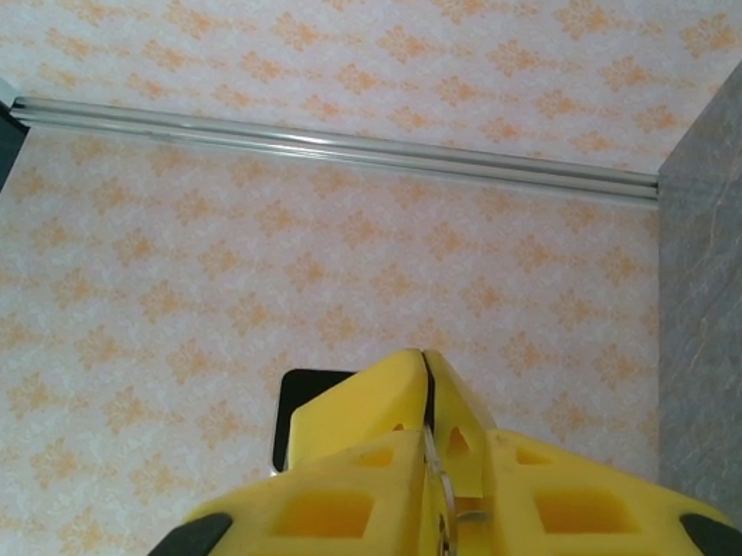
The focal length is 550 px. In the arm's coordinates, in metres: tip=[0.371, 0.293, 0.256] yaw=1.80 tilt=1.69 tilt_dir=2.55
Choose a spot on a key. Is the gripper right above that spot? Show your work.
Key: at (438, 472)
Going straight down, the gripper lands: right of the picture
Error right in the picture ≈ -0.004 m
Error up in the picture ≈ 0.011 m
Picture right, in the arm's axes = (cos(yaw), sin(yaw)) = (cos(1.80), sin(1.80)) = (-0.227, 0.974)
Picture up, in the arm's axes = (-sin(yaw), cos(yaw)) = (-0.974, -0.227)
Move = error right * picture right + error up * picture up = -0.004 * (-0.227, 0.974) + 0.011 * (-0.974, -0.227) = (-0.010, -0.006) m
Target = tip + move = (0.371, 0.293) + (-0.010, -0.006) = (0.361, 0.287) m
Distance to move = sqrt((-0.010)^2 + (-0.006)^2) = 0.012 m
Lined up (within 0.02 m)? 0.012 < 0.02, so yes
